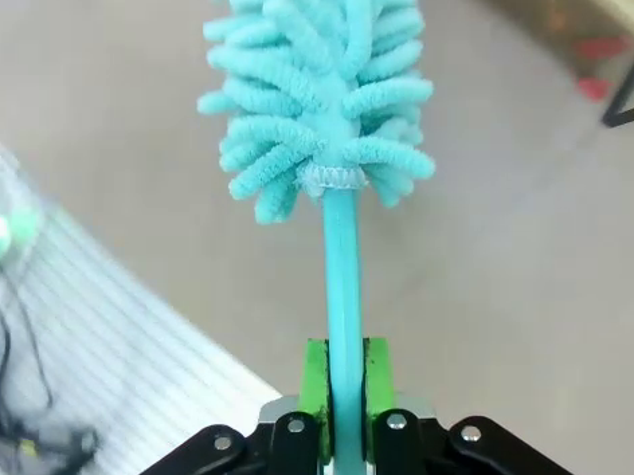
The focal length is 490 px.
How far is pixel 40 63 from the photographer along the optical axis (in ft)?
1.50

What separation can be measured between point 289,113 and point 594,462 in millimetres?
505

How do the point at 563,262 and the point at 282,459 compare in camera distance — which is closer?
the point at 282,459

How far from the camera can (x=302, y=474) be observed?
89 millimetres

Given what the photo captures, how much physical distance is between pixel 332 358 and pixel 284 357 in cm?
34.0

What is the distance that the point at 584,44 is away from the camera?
37.6cm

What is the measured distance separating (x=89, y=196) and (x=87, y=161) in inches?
1.43

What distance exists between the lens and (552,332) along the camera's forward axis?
412 millimetres

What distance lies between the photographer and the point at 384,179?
0.13m

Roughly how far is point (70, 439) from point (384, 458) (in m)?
0.74

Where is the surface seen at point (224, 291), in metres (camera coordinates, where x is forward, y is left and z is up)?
(0.453, 0.087, -0.052)

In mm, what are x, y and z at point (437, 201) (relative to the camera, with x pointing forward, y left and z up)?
(415, -105, 31)

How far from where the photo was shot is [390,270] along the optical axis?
0.43 metres

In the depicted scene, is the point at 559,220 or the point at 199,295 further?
the point at 199,295

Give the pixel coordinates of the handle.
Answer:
[343, 255]

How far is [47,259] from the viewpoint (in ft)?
2.09

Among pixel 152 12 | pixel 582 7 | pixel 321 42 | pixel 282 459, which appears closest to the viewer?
pixel 282 459

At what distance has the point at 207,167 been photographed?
0.44 meters
